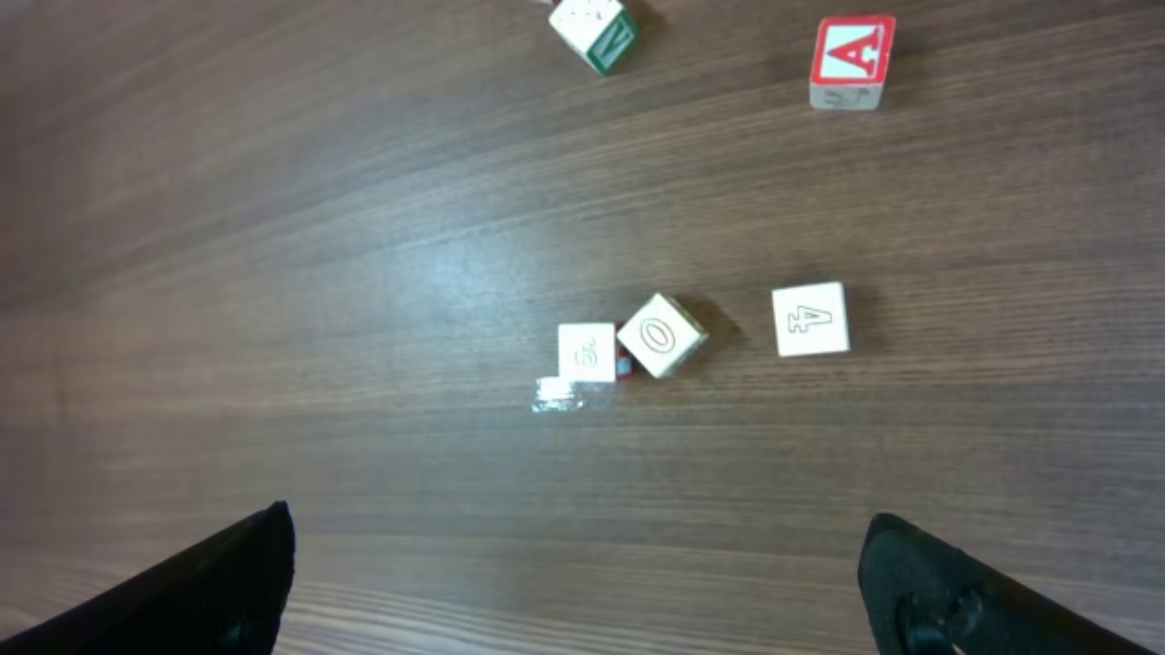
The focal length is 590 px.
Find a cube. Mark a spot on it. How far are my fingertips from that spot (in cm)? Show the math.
Where the fingertips would meet: pixel (575, 542), depth ~ 9.5 cm
Cube: pixel (856, 37), depth ~ 25.3 cm
Forward = object depth - fingertip depth = 25.3 - 9.5 = 15.8 cm
Right of the fingertips ~ 12.1 cm
Down from the fingertips ~ -15.9 cm
Distance = sqrt(forward**2 + right**2 + down**2) = sqrt(15.8**2 + 12.1**2 + (-15.9)**2) = 25.5 cm
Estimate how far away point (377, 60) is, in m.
0.39
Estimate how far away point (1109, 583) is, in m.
0.24
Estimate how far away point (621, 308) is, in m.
0.32
